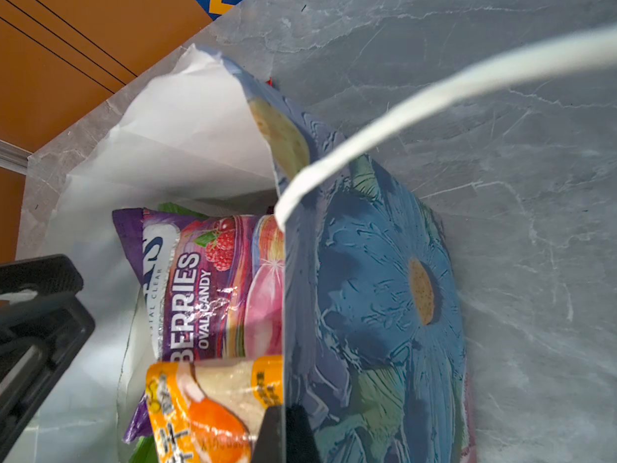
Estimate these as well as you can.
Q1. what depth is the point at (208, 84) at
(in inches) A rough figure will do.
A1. Roughly 5 inches

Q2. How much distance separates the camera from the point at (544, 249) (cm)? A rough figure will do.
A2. Roughly 30 centimetres

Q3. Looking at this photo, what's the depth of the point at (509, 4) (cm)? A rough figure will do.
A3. Roughly 35 centimetres

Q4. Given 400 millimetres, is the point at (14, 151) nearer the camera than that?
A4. No

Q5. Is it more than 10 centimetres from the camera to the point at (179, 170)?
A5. Yes

